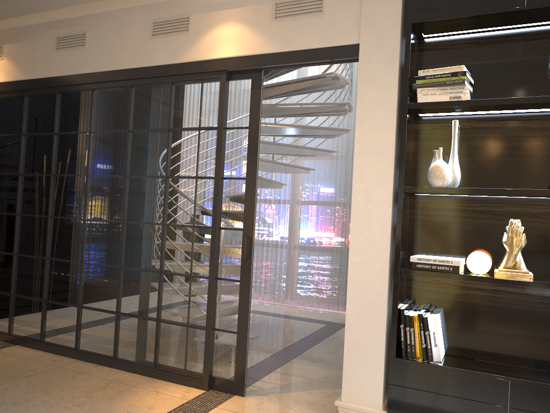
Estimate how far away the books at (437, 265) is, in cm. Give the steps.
Edges: (410, 261), (464, 264)
Actual span ~ 30.9 cm
Apparent span = sqrt((464 - 410)**2 + (264 - 261)**2) = 54 px
Focal length ~ 480 px
Depth = focal length * actual span / apparent span = 480 * 30.9 / 54 = 274.7 cm
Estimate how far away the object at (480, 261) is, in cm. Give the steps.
Edges: (466, 261), (492, 261)
Actual span ~ 14.1 cm
Apparent span = 492 - 466 = 26 px
Depth = focal length * actual span / apparent span = 480 * 14.1 / 26 = 260.3 cm
